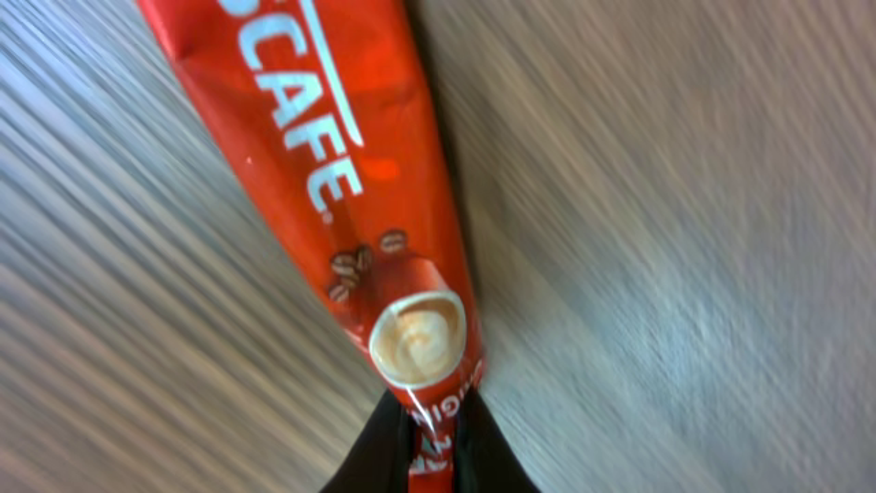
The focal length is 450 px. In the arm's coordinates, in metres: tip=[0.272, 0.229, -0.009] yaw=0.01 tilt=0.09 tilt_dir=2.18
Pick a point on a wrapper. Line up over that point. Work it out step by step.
Wrapper: pixel (299, 73)
Spot straight below the gripper: (432, 408)
Gap right in the picture ≈ -0.019 m
Gap up in the picture ≈ 0.067 m
Picture right, in the arm's axes = (cos(yaw), sin(yaw)) = (cos(0.01), sin(0.01)) = (1.000, 0.010)
Picture up, in the arm's axes = (-sin(yaw), cos(yaw)) = (-0.010, 1.000)
Move = gap right × picture right + gap up × picture up = -0.019 × (1.000, 0.010) + 0.067 × (-0.010, 1.000) = (-0.020, 0.067) m
Goal = tip + move = (0.272, 0.229) + (-0.020, 0.067) = (0.252, 0.296) m
Length of the move = √((-0.020)² + 0.067²) = 0.070 m
Lined up to begin with (within 0.02 m)? 0.070 ≥ 0.02, so no
